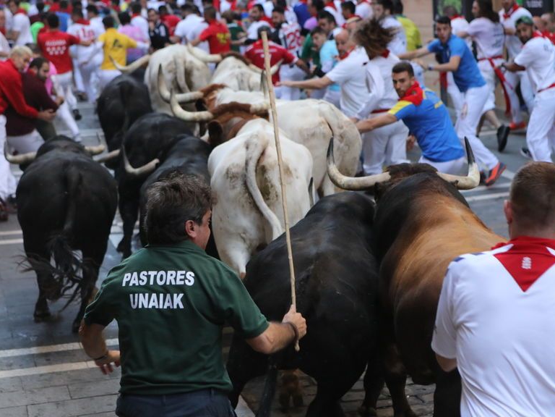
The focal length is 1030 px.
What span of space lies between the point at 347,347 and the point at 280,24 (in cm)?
1598

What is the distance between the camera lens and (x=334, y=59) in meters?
16.1

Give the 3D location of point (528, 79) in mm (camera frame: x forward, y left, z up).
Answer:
(15414, -3762, 1933)

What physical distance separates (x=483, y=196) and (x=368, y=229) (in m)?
6.85

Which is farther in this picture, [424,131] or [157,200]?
[424,131]

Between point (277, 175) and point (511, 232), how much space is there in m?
4.45

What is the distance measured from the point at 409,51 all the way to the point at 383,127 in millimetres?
5677

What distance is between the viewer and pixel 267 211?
7730 mm

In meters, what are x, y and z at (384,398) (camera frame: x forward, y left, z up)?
(7.12, -0.74, -1.31)

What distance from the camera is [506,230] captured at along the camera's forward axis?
1163 cm

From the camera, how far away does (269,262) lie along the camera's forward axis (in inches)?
243

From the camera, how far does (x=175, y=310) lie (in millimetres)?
3948

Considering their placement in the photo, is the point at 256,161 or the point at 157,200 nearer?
the point at 157,200

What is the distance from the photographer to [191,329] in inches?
156

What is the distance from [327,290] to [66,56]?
15.7 meters

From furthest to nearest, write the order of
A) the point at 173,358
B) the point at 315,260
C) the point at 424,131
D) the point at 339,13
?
the point at 339,13 → the point at 424,131 → the point at 315,260 → the point at 173,358

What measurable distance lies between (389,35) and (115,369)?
6.74 metres

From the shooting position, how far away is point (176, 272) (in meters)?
3.96

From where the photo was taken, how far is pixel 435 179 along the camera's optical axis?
6588 millimetres

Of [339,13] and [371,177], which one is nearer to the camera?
[371,177]

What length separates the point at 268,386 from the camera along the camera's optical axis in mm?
5238

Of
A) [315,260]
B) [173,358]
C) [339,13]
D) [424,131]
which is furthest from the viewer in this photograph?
[339,13]

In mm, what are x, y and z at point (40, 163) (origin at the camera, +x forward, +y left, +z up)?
(9355, 2154, 411)
